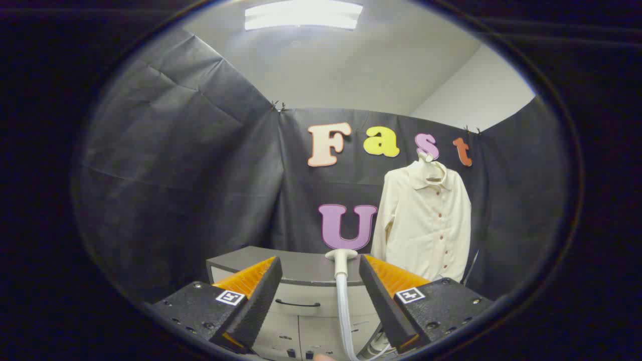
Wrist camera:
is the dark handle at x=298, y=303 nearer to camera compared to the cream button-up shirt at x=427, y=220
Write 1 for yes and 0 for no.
1

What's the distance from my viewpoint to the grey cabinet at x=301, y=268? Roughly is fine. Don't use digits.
Forty-one centimetres

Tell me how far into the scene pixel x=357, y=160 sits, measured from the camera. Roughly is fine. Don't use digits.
Ninety-four centimetres

